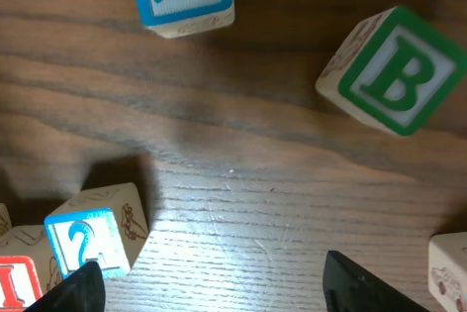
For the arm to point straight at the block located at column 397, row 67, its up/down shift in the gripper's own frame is 59 mm up.
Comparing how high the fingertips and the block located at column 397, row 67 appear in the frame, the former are lower.
